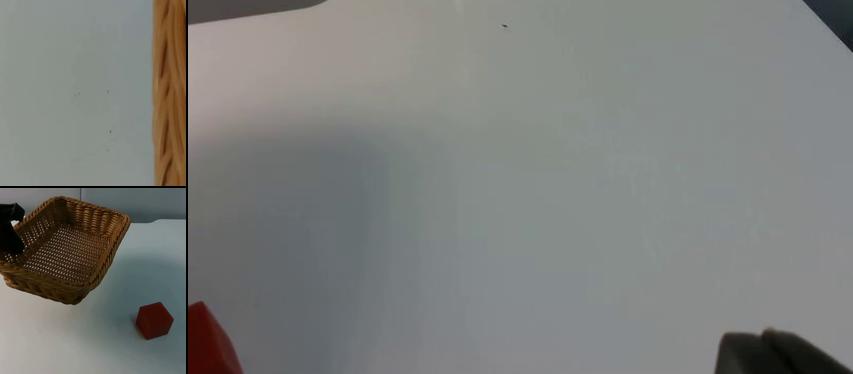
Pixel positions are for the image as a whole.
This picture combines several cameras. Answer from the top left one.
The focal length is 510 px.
[request] At what distance from the camera does point <44, 138> appear, in m?
[reply] 0.256 m
[request] the camera and point <85, 49> more than 0.1 m apart? Yes or no?
[reply] yes
[request] What's the distance from my viewpoint to point <49, 14>, in m?
[reply] 0.265 m
[request] dist point <44, 138> to point <85, 49>, in m?
[reply] 0.051 m
[request] What's the 3D distance point <87, 48> to point <48, 89>, in m?
[reply] 0.030 m
[request] I need the actual distance from point <49, 14> to point <73, 170>, not the on-screen one. Answer in m.
[reply] 0.080 m
[request] How much distance separates the camera from point <87, 48>, in m?
[reply] 0.269 m
[request] Guess how far point <48, 89> is from the lens. Answer in m.
[reply] 0.260 m
